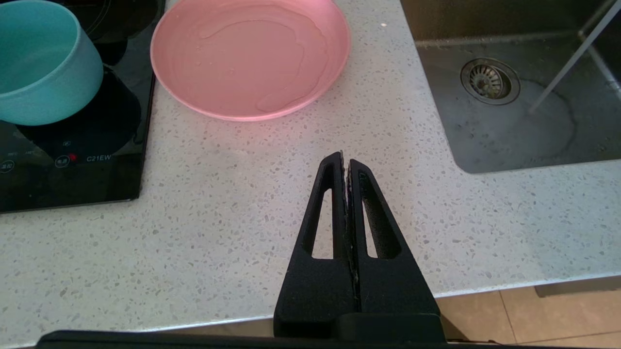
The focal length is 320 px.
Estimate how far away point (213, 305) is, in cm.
24.6
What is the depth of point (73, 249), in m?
0.261
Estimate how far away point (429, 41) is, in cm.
66.1
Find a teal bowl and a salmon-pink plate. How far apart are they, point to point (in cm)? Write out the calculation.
Teal bowl: at (50, 59), depth: about 32.7 cm
Salmon-pink plate: at (249, 55), depth: about 35.3 cm
Gap across the image: about 20.5 cm
Depth gap = 35.3 - 32.7 = 2.6 cm
Straight-line distance = sqrt(gap across the image^2 + depth gap^2) = sqrt(20.5^2 + 2.6^2) = 20.7 cm
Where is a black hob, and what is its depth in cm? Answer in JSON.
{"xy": [72, 160], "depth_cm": 29.0}
